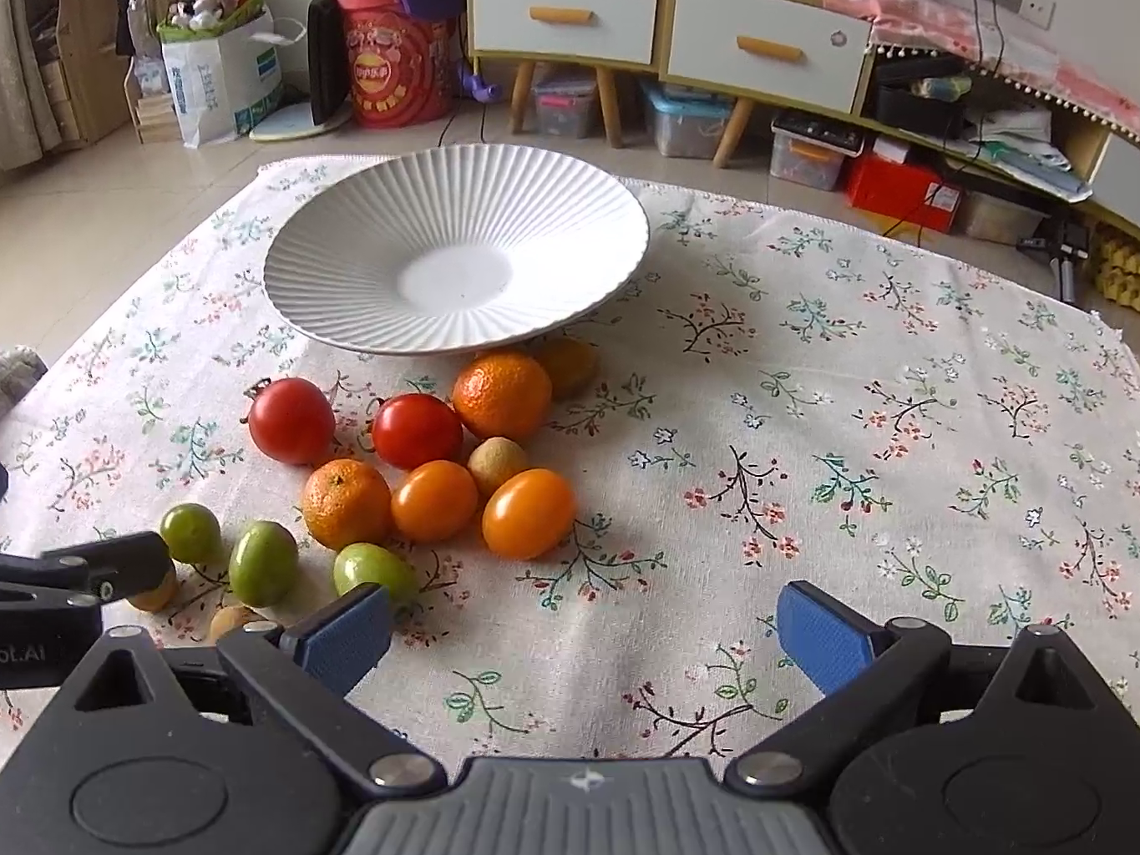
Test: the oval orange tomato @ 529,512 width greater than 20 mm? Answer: Yes
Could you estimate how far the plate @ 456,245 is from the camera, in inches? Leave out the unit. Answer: 14
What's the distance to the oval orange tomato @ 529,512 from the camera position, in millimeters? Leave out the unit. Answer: 223
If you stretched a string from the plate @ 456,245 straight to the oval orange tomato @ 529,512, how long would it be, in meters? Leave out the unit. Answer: 0.21
